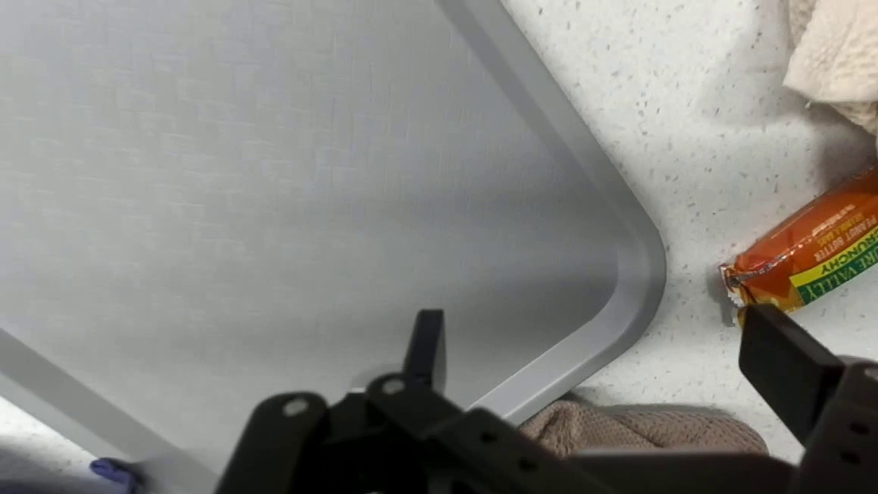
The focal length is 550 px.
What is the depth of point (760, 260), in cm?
29.3
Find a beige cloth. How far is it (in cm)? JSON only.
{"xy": [871, 45], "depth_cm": 20.2}
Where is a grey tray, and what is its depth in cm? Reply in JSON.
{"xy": [303, 189], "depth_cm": 26.4}
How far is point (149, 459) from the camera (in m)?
0.31
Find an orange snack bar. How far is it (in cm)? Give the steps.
Pixel: (833, 242)
Opposite edges: (815, 198), (858, 274)
Size in pixels = sqrt((858 - 815)^2 + (274 - 198)^2) = 87 px
Physical size ≈ 4.5 cm
Distance from the camera = focal length * physical size / size in pixels = 550 * 4.5 / 87 = 28.4 cm
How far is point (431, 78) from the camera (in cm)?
25.0
